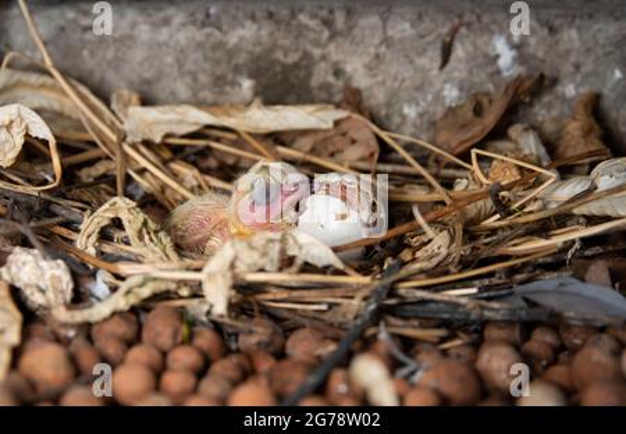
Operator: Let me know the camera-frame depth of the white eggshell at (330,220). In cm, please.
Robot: 39 cm.
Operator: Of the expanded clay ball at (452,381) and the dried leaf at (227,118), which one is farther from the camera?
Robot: The dried leaf.
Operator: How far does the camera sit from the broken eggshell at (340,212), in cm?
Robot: 39 cm.
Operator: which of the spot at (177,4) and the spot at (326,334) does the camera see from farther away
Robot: The spot at (177,4).
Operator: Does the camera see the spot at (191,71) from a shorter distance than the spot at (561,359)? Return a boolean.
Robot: False
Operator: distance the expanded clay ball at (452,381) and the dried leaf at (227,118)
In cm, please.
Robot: 18 cm.
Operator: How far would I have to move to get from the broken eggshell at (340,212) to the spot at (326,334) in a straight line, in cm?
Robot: 5 cm.
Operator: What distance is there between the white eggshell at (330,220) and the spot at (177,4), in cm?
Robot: 13 cm.
